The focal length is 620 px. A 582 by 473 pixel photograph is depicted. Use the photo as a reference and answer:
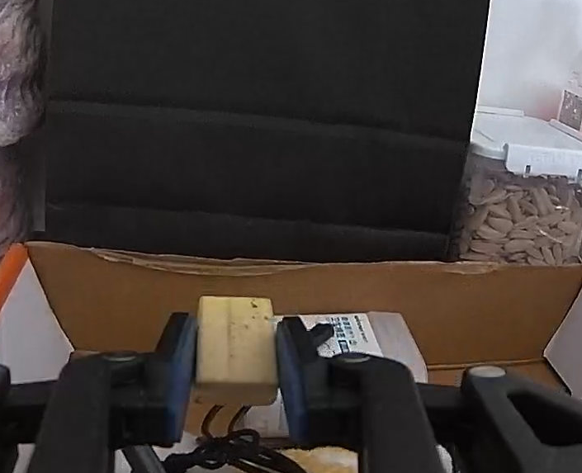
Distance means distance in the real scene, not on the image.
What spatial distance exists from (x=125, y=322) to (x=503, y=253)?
9.78 inches

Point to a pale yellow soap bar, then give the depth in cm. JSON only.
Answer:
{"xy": [236, 340], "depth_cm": 14.7}

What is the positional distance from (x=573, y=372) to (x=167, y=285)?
0.784 feet

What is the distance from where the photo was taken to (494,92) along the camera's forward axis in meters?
0.47

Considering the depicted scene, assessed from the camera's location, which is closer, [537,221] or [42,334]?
[42,334]

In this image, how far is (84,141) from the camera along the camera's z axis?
1.121 ft

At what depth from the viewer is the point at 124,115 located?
0.34 metres

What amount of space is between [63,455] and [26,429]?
0.083ft

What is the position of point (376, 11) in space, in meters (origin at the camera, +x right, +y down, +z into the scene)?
(0.050, -0.125, 0.328)

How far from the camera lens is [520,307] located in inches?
13.49

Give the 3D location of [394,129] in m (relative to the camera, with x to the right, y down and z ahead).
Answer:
(0.061, -0.062, 0.355)

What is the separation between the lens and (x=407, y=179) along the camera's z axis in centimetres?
36.8

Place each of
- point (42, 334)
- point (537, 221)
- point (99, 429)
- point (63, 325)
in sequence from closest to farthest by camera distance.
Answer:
1. point (99, 429)
2. point (42, 334)
3. point (63, 325)
4. point (537, 221)

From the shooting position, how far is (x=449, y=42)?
1.092ft

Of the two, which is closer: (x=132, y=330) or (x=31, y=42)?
(x=132, y=330)

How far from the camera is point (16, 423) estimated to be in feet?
0.29

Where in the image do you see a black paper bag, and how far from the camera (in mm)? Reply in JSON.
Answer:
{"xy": [273, 22], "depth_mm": 329}

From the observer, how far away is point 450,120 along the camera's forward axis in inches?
13.86

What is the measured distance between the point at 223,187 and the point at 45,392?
0.28 metres

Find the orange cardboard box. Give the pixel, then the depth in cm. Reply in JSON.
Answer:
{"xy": [307, 290], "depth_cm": 31.4}
